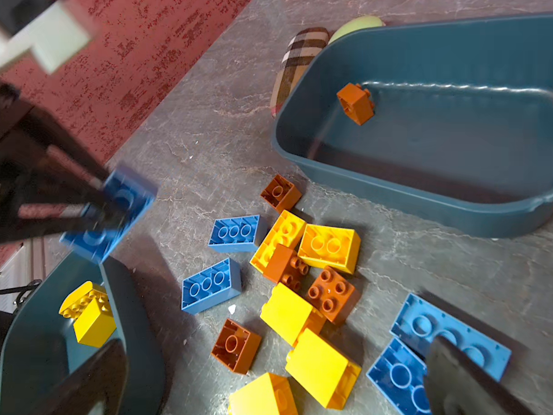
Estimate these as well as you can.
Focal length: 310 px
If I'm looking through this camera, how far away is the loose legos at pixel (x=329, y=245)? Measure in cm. about 28 centimeters
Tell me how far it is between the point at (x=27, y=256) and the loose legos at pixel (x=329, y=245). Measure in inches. about 27 inches
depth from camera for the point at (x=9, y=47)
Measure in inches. about 6 inches
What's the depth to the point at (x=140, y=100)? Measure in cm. about 69 centimeters
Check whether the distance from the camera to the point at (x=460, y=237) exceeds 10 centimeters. yes
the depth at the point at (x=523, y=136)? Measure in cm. about 25 centimeters
